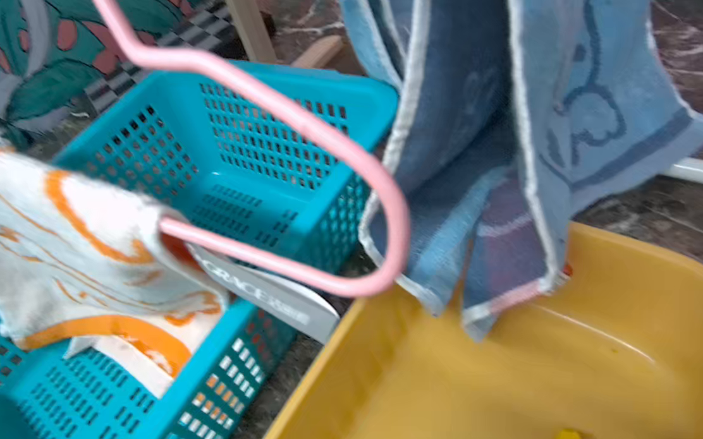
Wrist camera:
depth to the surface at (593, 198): 26.7 cm
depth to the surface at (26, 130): 62.9 cm
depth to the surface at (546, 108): 17.3 cm
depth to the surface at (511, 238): 23.0 cm
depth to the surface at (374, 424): 24.9 cm
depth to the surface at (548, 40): 15.7 cm
